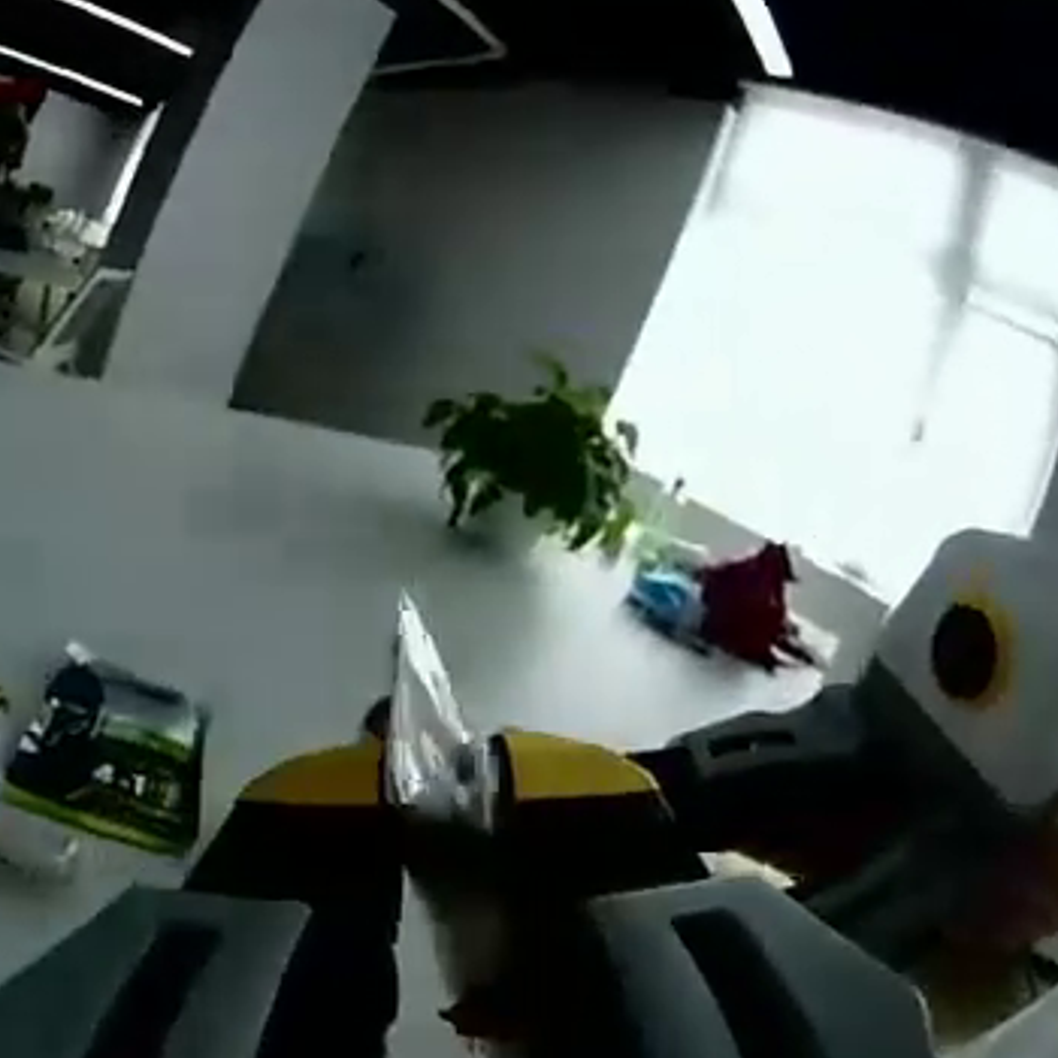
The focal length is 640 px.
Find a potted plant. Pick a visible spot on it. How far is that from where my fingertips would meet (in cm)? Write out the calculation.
Where the fingertips would meet: pixel (426, 686), depth ≈ 12.4 cm
Potted plant: pixel (542, 454), depth ≈ 103.9 cm
Forward = object depth − fingertip depth = 103.9 − 12.4 = 91.5 cm
Right of the fingertips ≈ 17.2 cm
Down from the fingertips ≈ -2.6 cm
Distance = √(forward² + right² + down²) = √(91.5² + 17.2² + (-2.6)²) = 93.1 cm
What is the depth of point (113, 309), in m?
2.604
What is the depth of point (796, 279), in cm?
223.5
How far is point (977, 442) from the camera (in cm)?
170.7
